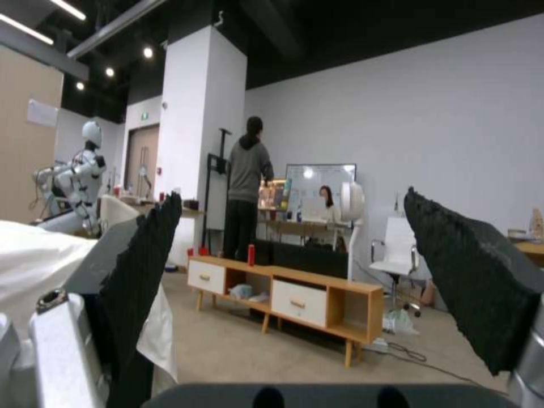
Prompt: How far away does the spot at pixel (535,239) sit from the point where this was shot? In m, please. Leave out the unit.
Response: 2.74

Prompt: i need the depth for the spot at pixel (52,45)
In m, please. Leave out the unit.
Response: 5.84

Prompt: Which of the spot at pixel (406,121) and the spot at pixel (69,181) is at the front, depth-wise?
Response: spot at pixel (69,181)

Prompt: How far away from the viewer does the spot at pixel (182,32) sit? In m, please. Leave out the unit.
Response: 4.91

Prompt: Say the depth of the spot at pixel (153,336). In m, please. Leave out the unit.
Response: 0.81

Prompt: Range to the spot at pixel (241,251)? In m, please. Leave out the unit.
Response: 2.86

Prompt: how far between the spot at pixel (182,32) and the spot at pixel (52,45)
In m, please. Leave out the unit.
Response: 3.23

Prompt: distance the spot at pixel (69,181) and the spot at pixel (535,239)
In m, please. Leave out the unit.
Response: 4.39

